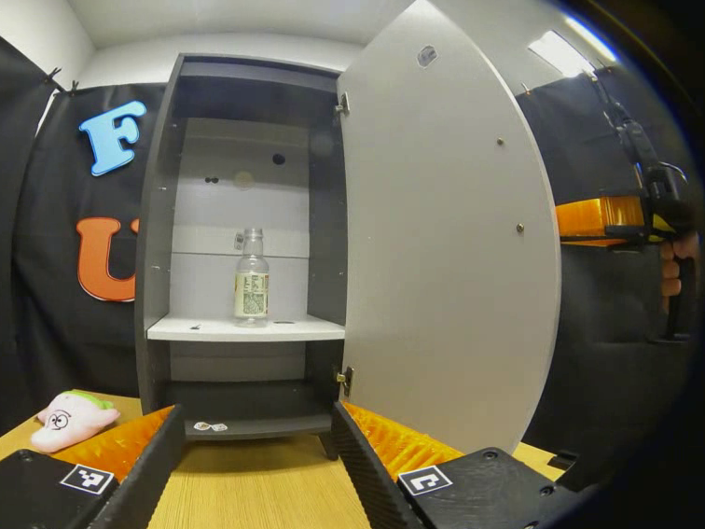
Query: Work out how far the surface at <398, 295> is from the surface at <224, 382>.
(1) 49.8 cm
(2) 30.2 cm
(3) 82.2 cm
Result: 1
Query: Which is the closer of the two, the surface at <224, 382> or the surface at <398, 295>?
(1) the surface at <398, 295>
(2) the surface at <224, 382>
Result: 1
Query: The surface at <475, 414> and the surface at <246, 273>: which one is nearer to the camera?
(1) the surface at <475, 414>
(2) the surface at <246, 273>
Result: 1
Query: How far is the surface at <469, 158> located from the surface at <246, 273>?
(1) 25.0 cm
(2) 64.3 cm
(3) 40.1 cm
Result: 3
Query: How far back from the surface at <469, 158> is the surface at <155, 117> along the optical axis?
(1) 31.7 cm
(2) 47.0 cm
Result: 2
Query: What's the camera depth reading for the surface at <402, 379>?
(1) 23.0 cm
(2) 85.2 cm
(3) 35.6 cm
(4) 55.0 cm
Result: 3
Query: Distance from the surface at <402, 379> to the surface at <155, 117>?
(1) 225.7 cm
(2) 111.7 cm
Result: 2
